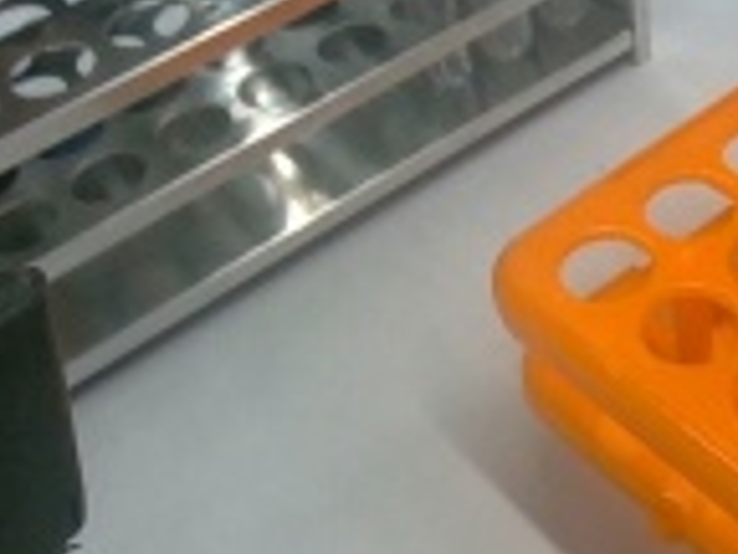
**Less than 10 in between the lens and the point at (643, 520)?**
yes

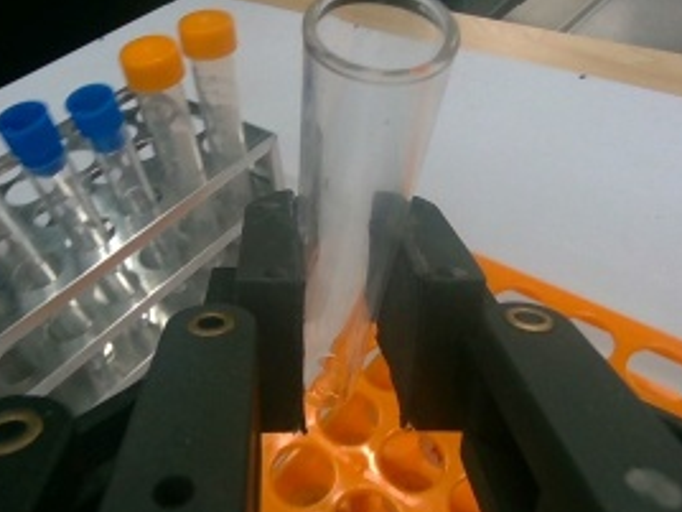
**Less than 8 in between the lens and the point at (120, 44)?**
no

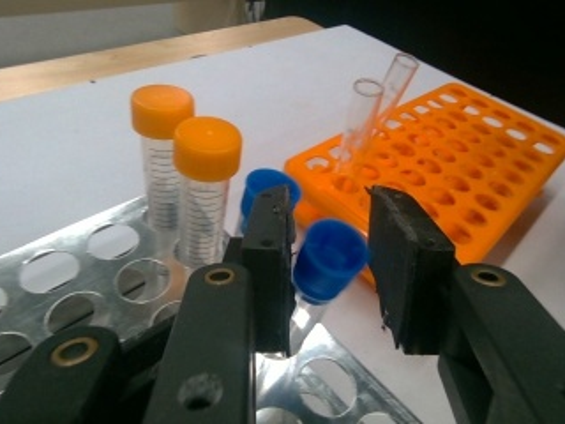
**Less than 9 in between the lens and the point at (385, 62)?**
no

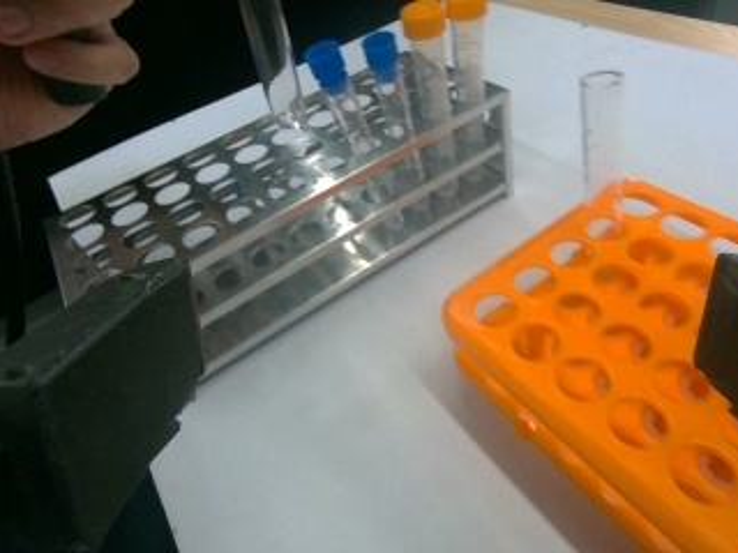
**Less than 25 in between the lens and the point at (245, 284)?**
yes

